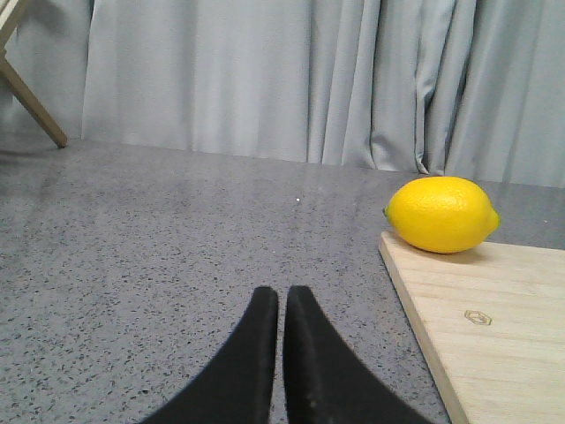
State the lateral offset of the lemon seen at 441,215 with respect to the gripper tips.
Right by 13 cm.

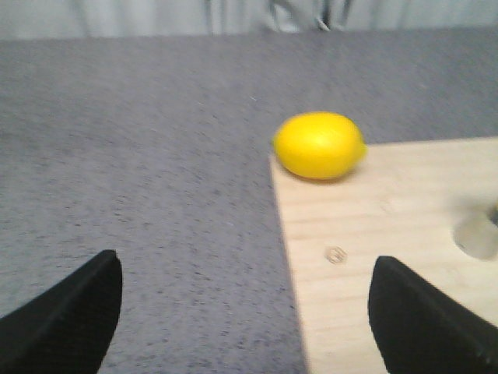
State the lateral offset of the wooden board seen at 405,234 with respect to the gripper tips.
Right by 14 cm.

